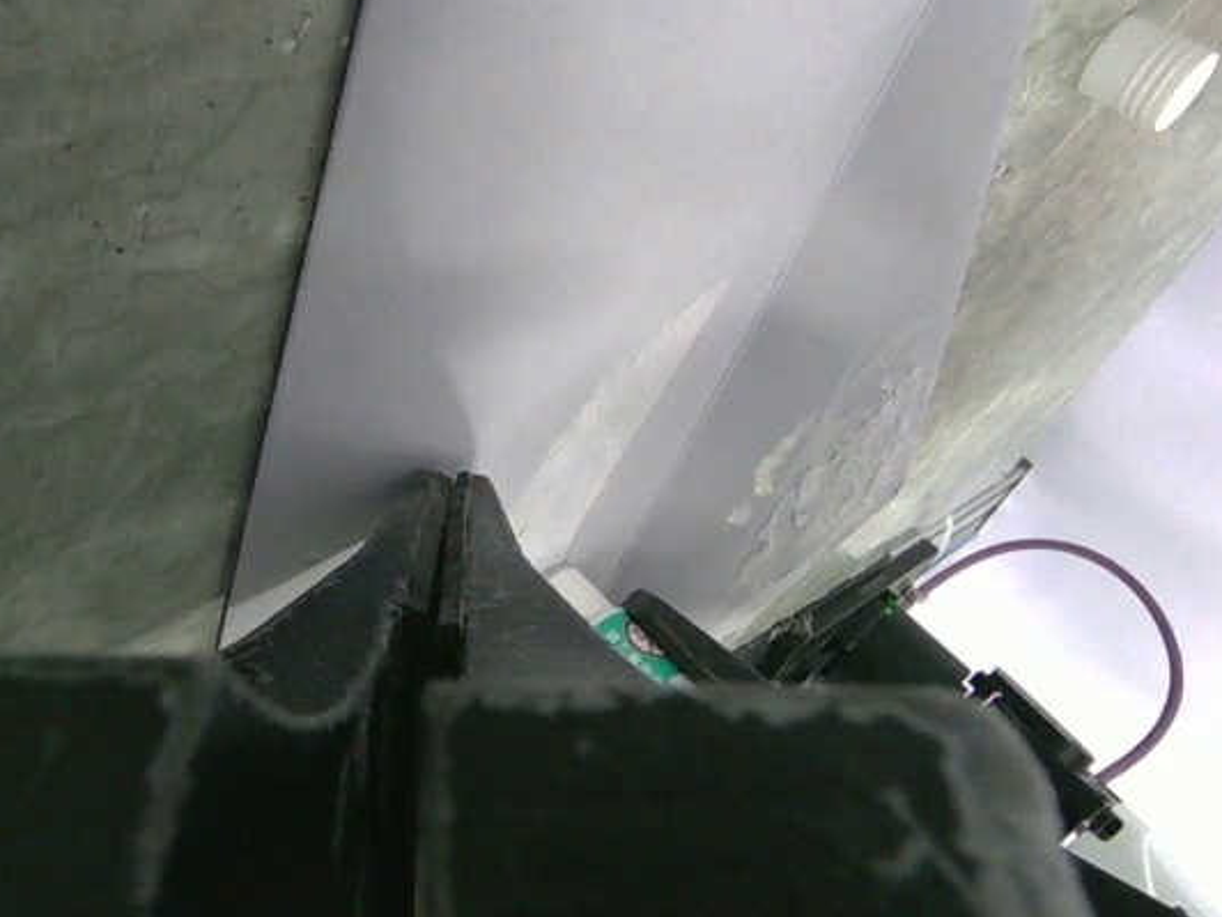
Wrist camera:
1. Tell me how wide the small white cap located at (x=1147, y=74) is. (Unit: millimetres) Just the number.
24
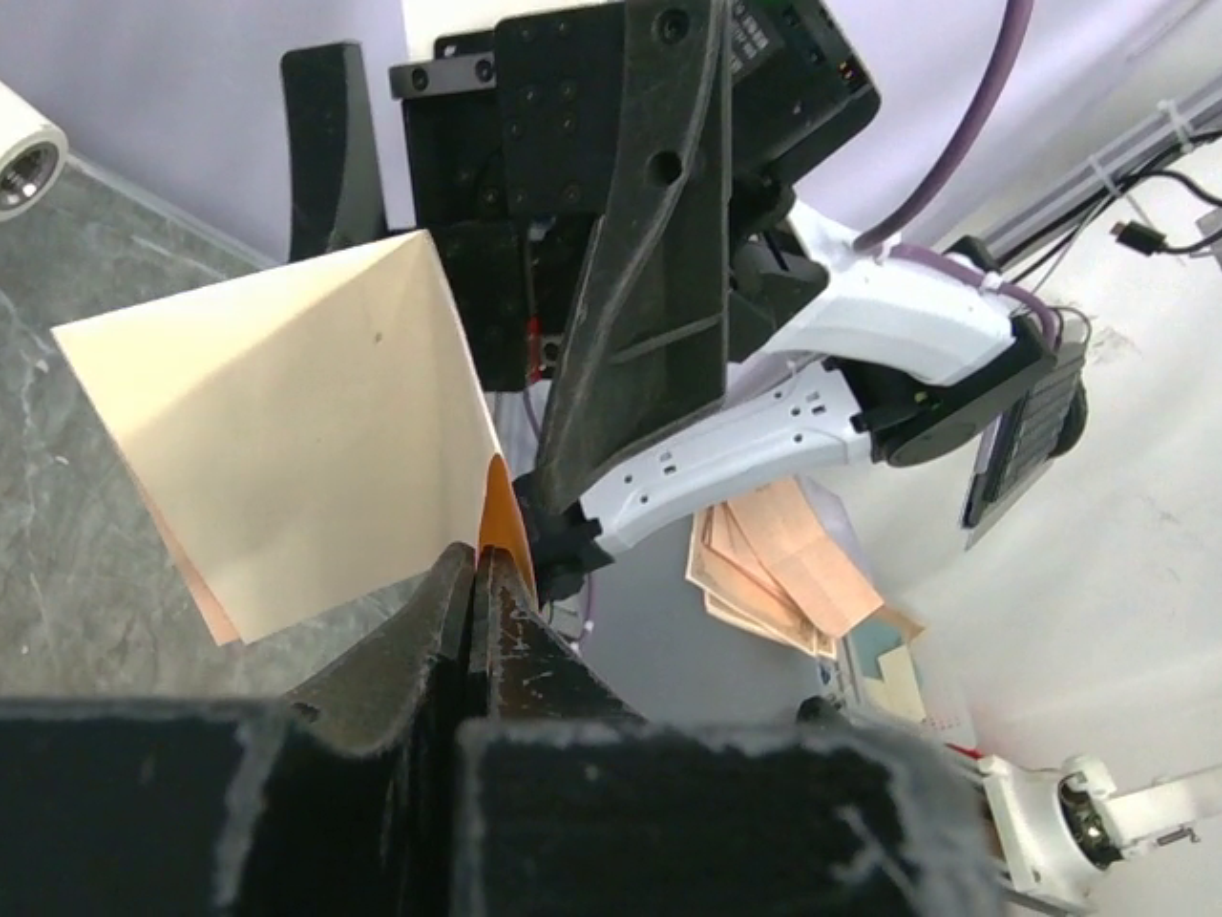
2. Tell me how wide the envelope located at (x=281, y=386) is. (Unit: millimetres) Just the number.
73
